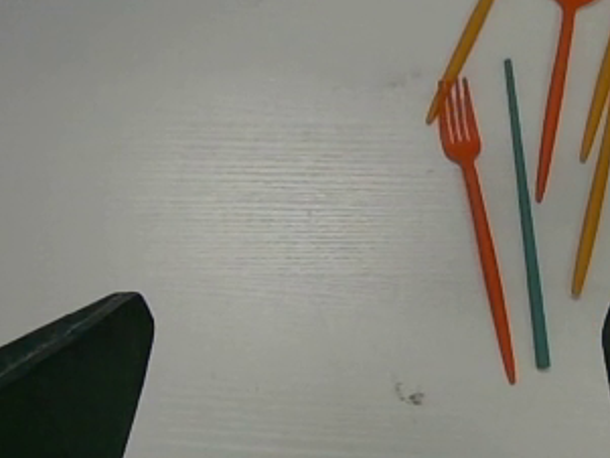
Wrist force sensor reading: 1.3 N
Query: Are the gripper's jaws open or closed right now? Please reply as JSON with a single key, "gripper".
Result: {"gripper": "open"}
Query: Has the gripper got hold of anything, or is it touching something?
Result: It doesn't appear to be holding anything.
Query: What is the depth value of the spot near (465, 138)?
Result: roughly 0.46 m
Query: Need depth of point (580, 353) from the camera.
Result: roughly 0.42 m
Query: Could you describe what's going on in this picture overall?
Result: A pale, whitish surface with a faint grain has several slim, colourful items lying on its right side, including an orange-red fork, a teal stick and some yellow-orange pieces. Dark shapes that look like parts of a gripper come in from the left and right edges. Most of the left and middle of the surface is empty.
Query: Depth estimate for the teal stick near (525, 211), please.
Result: roughly 0.44 m
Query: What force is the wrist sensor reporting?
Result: 1.3 N
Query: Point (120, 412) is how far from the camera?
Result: roughly 0.14 m
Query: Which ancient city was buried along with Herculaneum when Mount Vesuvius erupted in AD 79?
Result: Pompeii
